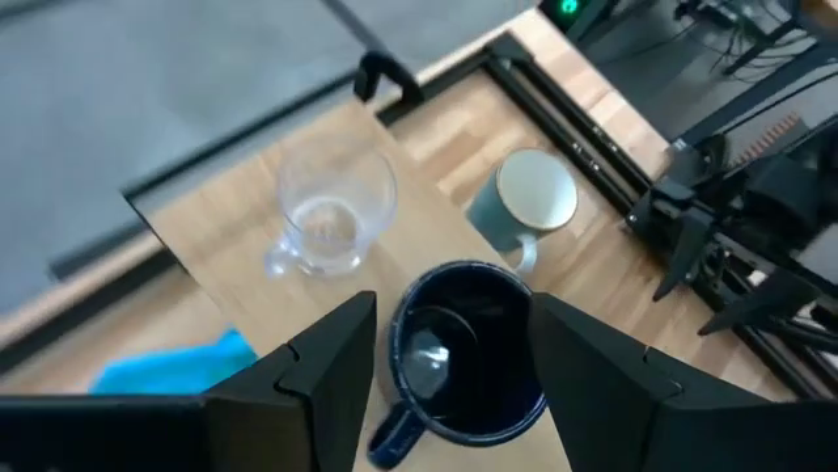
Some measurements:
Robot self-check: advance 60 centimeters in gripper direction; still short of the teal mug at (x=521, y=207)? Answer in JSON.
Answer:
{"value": false}
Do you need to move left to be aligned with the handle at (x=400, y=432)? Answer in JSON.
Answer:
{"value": true}
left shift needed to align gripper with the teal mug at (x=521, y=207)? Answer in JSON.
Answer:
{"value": false}
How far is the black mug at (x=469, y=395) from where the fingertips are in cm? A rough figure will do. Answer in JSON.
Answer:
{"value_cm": 21}
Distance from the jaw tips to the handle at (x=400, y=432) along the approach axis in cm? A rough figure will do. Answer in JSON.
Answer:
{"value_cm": 9}
